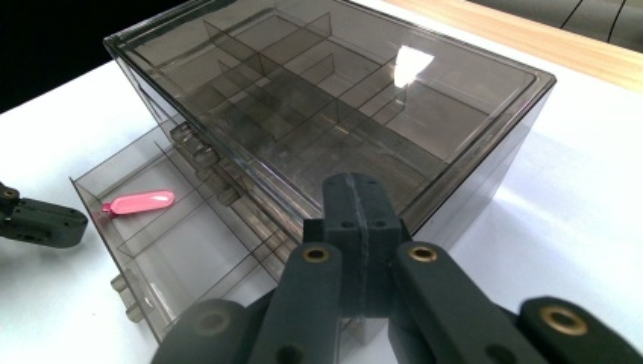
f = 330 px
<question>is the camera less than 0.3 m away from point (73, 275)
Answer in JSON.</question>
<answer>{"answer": true}</answer>
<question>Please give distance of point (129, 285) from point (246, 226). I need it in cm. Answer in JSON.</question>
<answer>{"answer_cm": 8.0}</answer>
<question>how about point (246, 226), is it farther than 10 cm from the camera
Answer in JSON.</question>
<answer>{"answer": true}</answer>
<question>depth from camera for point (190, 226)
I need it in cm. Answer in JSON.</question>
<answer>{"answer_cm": 24.4}</answer>
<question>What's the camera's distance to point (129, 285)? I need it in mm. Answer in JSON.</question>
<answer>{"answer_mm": 198}</answer>
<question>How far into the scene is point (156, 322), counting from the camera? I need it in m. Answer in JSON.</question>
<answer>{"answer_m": 0.205}</answer>
